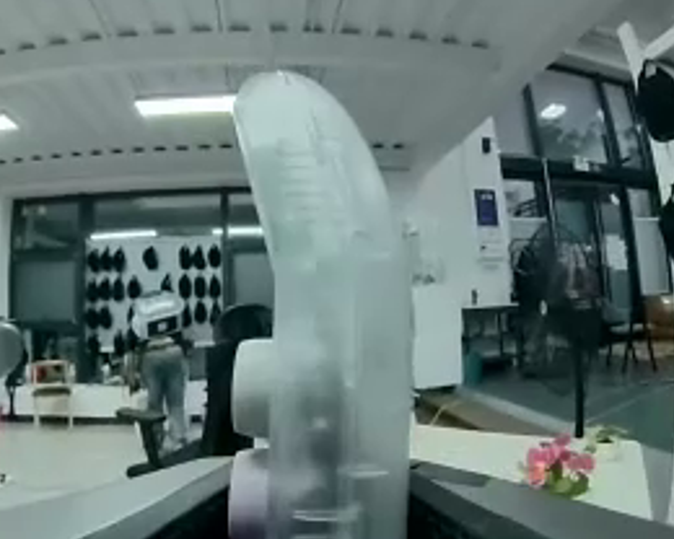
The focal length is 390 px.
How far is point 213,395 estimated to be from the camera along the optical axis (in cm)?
134.3

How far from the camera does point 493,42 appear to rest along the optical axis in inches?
95.78

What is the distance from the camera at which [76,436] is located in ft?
9.607

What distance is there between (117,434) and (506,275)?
14.433 ft

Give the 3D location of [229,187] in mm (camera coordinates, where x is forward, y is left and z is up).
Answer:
(4253, 1213, 925)

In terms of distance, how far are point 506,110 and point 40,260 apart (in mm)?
6377

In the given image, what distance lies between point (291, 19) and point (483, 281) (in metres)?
3.352

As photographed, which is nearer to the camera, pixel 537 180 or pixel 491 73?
pixel 491 73

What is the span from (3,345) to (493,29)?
9.724 ft

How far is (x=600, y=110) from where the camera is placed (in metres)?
5.547

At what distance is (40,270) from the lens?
12.249 ft

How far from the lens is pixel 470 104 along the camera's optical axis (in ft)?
9.872

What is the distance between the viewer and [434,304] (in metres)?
3.740

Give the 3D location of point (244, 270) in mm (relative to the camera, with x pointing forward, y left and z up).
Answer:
(4182, 1004, -16)

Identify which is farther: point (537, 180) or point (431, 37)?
point (537, 180)

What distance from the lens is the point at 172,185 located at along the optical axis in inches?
157.26

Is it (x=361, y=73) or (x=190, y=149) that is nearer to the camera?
(x=361, y=73)

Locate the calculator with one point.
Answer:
(322, 353)
